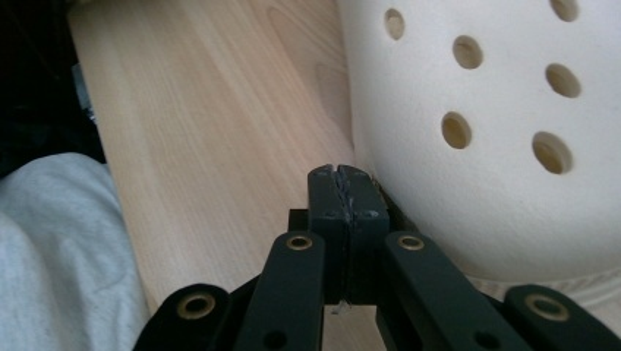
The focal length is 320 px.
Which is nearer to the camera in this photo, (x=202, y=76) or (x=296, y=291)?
(x=296, y=291)

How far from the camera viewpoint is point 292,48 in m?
0.18

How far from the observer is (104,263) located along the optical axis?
15.3 centimetres

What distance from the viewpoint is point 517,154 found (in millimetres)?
87

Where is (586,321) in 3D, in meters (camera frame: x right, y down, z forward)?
(0.046, 0.024, 0.053)

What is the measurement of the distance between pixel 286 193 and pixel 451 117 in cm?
7.8

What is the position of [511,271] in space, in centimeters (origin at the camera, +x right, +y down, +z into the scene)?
(5.6, 2.7, 8.7)

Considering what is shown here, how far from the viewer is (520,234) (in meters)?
0.08

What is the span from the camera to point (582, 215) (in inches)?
3.20

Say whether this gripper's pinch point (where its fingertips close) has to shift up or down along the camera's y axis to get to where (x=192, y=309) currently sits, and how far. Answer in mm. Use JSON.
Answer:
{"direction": "down", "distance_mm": 18}

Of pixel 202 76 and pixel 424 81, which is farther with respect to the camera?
pixel 202 76

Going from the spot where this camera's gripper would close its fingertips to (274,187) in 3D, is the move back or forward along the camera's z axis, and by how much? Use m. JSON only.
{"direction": "forward", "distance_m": 0.035}

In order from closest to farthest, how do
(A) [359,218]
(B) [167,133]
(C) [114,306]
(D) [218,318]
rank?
(D) [218,318] → (A) [359,218] → (C) [114,306] → (B) [167,133]

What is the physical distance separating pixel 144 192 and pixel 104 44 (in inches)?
5.02

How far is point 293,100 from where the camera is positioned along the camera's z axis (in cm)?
16.5

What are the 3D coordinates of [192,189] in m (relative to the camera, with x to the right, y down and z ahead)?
(-0.058, 0.007, 0.158)

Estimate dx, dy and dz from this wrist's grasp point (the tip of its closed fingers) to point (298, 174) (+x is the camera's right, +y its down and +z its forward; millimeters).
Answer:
(-14, -7, 35)

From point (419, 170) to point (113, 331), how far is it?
0.468 ft

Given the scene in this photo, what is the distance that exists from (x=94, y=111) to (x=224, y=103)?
90mm

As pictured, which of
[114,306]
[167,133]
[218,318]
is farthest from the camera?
[167,133]

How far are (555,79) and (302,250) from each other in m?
0.10

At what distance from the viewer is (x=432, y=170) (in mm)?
90

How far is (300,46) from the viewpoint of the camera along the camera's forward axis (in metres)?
0.18

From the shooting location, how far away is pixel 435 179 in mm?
90

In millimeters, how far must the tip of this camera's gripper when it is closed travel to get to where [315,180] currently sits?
17

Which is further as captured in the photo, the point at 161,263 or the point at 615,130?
the point at 161,263
